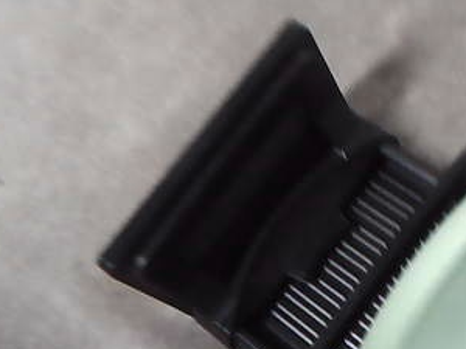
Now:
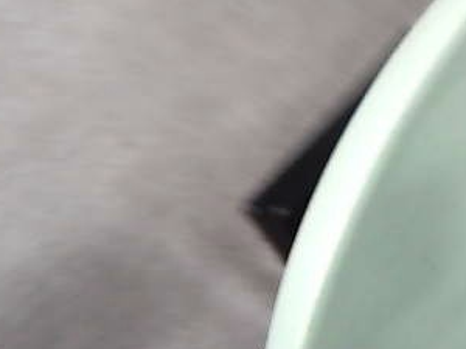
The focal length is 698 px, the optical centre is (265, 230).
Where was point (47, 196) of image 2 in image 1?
out of view
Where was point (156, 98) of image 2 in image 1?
[29, 123]
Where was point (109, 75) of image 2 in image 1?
out of view
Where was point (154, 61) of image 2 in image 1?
[25, 79]
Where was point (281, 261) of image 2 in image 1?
[180, 306]
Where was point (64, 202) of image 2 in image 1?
out of view
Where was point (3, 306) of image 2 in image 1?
out of view
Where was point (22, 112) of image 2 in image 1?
out of view
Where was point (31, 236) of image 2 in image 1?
out of view
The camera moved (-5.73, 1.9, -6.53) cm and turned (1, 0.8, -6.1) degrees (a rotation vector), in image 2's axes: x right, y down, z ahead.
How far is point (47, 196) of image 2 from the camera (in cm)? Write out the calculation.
In image 1: out of view, so can't triangulate
Depth by eye ≈ 44.1 cm
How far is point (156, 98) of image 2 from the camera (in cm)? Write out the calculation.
In image 1: (29, 123)
Lens distortion: small
Without the rotation = (29, 123) rotated by (-1, -0.8, 6.1) degrees = (31, 110)
Parallax in x = 31 − 156 = -125 px
Pixels from centre = 31 − 265 = -234 px
Depth = (focal length × move right − pixels from centre × move ahead) ÷ parallax = (698 × (-5.73) − (-234) × (-6.53)) ÷ (-125) = (-3999.54 − 1528.02) ÷ (-125) = -5527.56 ÷ (-125) = 44.2 cm
